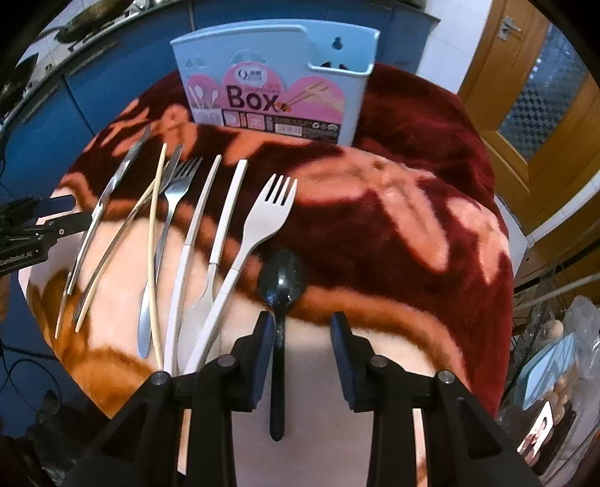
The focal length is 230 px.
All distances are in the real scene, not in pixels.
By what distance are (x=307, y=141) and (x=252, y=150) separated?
1.97 inches

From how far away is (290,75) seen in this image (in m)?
0.139

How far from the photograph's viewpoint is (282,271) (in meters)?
0.132

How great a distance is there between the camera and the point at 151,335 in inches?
4.88

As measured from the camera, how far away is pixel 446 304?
134 mm

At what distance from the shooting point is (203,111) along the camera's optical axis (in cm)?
19.3

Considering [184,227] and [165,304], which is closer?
[165,304]

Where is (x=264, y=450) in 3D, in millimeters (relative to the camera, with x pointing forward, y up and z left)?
(99, -112, 21)

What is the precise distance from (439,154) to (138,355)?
0.335 metres

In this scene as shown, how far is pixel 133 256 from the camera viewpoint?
14.4cm

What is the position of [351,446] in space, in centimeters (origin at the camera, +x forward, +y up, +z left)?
(10.1, -11.1, -3.0)

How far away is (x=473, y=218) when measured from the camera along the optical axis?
0.162 metres

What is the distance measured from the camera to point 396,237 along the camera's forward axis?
6.03 inches

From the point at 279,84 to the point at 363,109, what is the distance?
0.122 m

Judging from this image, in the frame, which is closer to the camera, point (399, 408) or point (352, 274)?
point (399, 408)

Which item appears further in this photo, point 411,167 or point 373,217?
point 411,167

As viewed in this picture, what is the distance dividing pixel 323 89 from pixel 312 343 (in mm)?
185

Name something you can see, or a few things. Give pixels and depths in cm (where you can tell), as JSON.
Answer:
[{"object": "metal knife", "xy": [101, 202]}, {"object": "white plastic fork", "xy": [259, 225], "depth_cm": 14.7}, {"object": "metal fork", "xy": [173, 202], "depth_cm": 15.8}, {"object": "blanket-covered tabletop", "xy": [394, 232], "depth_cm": 15.5}, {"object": "black plastic spoon", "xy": [281, 285], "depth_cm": 12.9}, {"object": "light-blue utensil box", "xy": [274, 75], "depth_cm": 14.1}]
